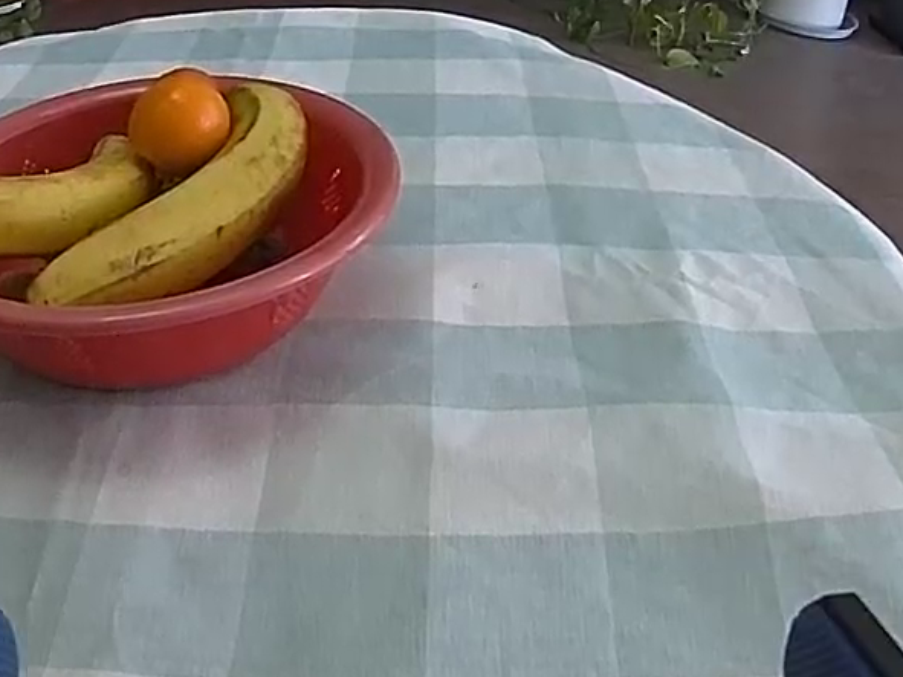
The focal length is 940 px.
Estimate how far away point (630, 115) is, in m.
0.515
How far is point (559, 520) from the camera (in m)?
0.283
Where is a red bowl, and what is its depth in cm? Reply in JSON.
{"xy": [178, 340], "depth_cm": 29.4}
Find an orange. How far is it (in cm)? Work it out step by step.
Position in the image: (178, 118)
Endpoints: (143, 158), (216, 86)
Apparent span = √((216 − 143)² + (158 − 86)²) = 103 px
Actual span ≈ 4.0 cm
Distance from the camera = focal length × actual span / apparent span = 940 × 4.0 / 103 = 36.5 cm
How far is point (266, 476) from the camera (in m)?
0.298
